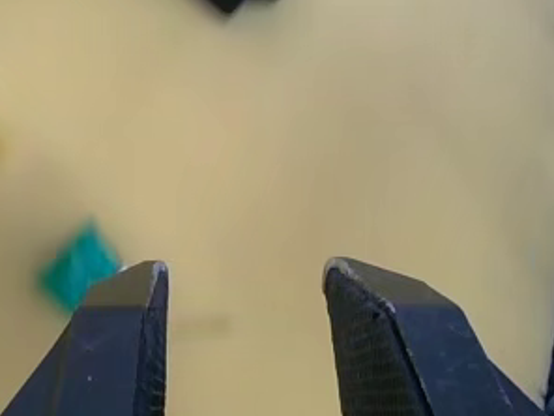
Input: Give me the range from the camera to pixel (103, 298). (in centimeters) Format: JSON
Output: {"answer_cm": 7.7}
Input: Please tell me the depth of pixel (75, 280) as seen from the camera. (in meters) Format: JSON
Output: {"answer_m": 0.141}
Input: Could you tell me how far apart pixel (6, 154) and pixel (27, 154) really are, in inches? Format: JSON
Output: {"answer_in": 0.2}
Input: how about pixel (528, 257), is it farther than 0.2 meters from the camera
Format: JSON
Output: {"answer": true}
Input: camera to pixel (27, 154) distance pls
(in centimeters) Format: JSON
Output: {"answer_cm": 15.3}
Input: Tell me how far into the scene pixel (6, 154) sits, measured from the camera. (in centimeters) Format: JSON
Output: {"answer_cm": 15.0}
